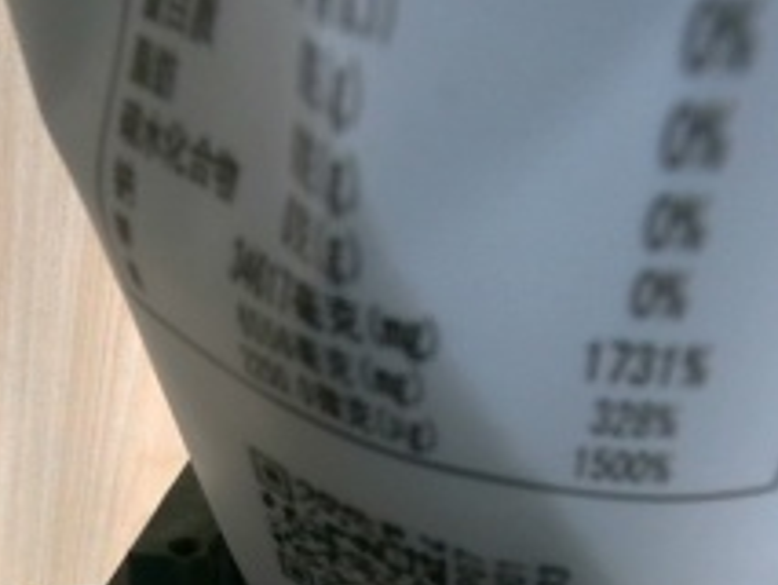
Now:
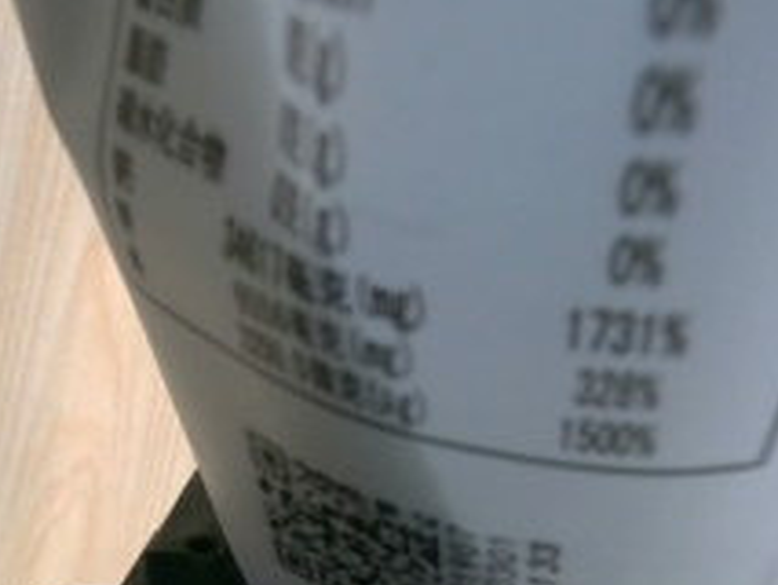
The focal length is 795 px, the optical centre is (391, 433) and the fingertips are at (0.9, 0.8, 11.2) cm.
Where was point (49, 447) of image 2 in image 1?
[137, 481]
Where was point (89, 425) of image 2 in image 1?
[174, 457]
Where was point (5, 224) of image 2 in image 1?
[79, 264]
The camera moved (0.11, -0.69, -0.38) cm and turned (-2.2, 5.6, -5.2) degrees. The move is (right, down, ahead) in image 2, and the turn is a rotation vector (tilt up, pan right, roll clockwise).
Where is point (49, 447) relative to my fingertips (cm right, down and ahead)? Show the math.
Same point in image 1: (137, 481)
Lens distortion: small
Without the rotation = (137, 481) rotated by (2.2, -5.6, 5.2) degrees = (47, 424)
Shift in y = 424 - 447 = -23 px
Pixels from centre = 424 - 433 = -9 px
Depth = (focal length * move down - pixels from centre * move ahead) / shift = (795 * (-0.69) - (-9) * (-0.38)) / (-23) = (-548.55 - 3.42) / (-23) = -551.97 / (-23) = 24.0 cm
Right of the camera = (x - centre x) * depth / focal length = (49 - 391) * 24.0 / 795 = -10.3 cm
Down from the camera = (y - centre y) * depth / focal length = (447 - 433) * 24.0 / 795 = 0.4 cm
Offset = (right, down, depth) - fingertips = (-10.3, 0.4, 24.0) - (0.9, 0.8, 11.2) = (-11.2, -0.4, 12.8) cm
Between the fingers? no
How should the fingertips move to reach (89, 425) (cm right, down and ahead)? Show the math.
Same point in image 1: (174, 457)
Lens distortion: small
Without the rotation = (174, 457) rotated by (2.2, -5.6, 5.2) degrees = (88, 403)
Shift in y = 403 - 425 = -22 px
Pixels from centre = 403 - 433 = -30 px
Depth = (focal length * move down - pixels from centre * move ahead) / shift = (795 * (-0.69) - (-30) * (-0.38)) / (-22) = (-548.55 - 11.4) / (-22) = -559.95 / (-22) = 25.5 cm
Right of the camera = (x - centre x) * depth / focal length = (89 - 391) * 25.5 / 795 = -9.7 cm
Down from the camera = (y - centre y) * depth / focal length = (425 - 433) * 25.5 / 795 = -0.3 cm
Offset = (right, down, depth) - fingertips = (-9.7, -0.3, 25.5) - (0.9, 0.8, 11.2) = (-10.6, -1.1, 14.3) cm
Between the fingers? no
